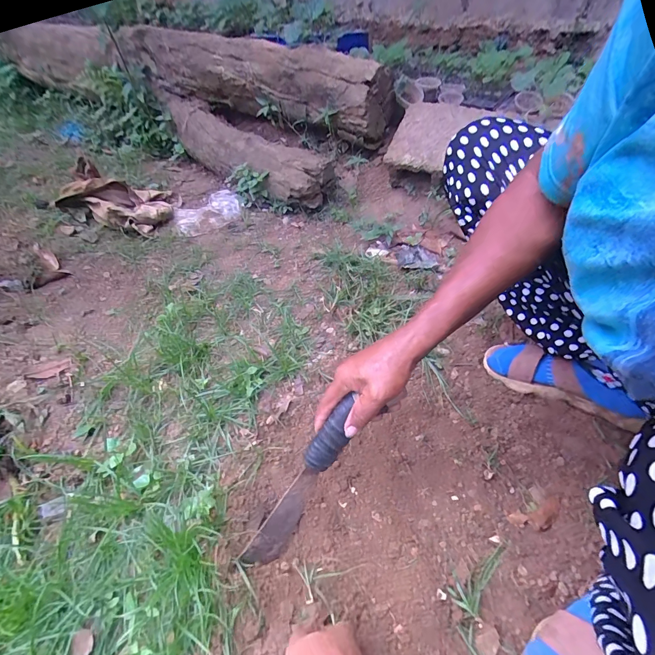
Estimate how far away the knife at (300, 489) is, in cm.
40.6
